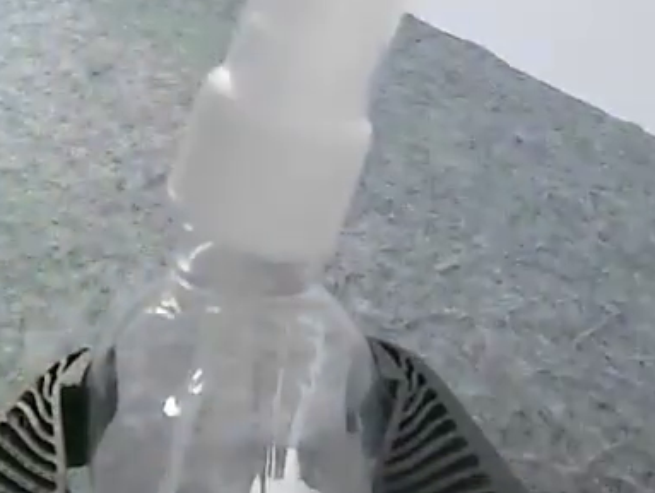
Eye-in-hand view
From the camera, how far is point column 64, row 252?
Approx. 12.4 inches
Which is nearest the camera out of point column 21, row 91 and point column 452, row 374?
Point column 452, row 374
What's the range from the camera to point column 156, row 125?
Approx. 15.4 inches
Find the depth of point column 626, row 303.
Approx. 13.7 inches
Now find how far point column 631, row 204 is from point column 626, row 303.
Approx. 3.0 inches
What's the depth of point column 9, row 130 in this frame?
Approx. 14.5 inches
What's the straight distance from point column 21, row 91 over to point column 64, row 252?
Approx. 5.1 inches
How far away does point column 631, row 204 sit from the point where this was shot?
Approx. 15.8 inches
